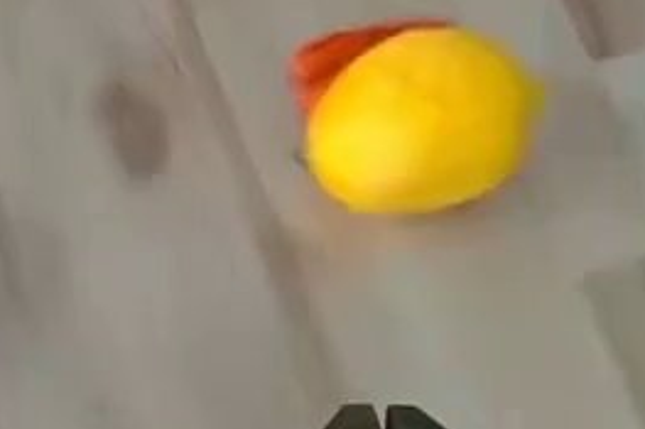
Question: To be horizontally centred in the wrist-camera photo, does the yellow lemon need to move right or left?
Answer: Left.

Question: width of the yellow lemon more than 0.1 metres?
Answer: No.

